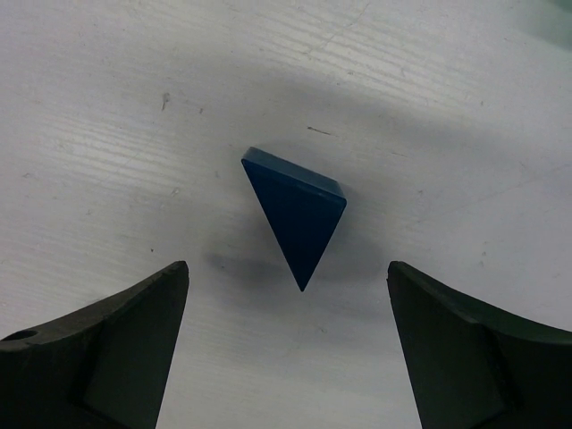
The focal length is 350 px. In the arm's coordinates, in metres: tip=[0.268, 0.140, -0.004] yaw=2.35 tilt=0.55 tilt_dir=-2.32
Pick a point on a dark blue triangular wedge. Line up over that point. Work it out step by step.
Dark blue triangular wedge: pixel (295, 207)
Spot straight below the gripper: (289, 262)
Offset right in the picture ~ 0.003 m
Offset up in the picture ~ 0.030 m
Picture right, in the arm's axes = (cos(yaw), sin(yaw)) = (cos(2.35), sin(2.35)) = (-0.703, 0.711)
Picture up, in the arm's axes = (-sin(yaw), cos(yaw)) = (-0.711, -0.703)
Move = offset right * picture right + offset up * picture up = 0.003 * (-0.703, 0.711) + 0.030 * (-0.711, -0.703) = (-0.023, -0.019) m
Goal = tip + move = (0.268, 0.140) + (-0.023, -0.019) = (0.245, 0.121) m
Length of the move = sqrt((-0.023)**2 + (-0.019)**2) = 0.030 m
Lined up already (within 0.02 m)? 0.030 >= 0.02, so no
